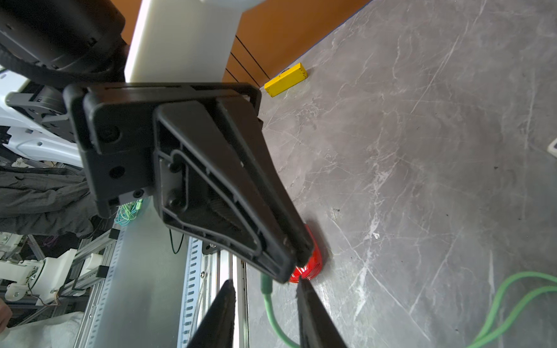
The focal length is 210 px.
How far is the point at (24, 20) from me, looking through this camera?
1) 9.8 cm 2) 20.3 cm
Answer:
1) 9.8 cm
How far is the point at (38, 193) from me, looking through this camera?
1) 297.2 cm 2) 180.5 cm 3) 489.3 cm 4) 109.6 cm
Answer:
4) 109.6 cm
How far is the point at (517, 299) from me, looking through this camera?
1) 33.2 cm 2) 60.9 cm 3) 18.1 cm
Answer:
3) 18.1 cm
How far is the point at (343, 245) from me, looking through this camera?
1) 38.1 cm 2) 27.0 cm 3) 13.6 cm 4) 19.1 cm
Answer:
2) 27.0 cm
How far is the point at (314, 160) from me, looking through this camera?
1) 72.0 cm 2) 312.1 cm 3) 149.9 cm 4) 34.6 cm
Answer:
4) 34.6 cm
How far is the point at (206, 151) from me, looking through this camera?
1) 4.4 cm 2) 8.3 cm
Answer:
2) 8.3 cm
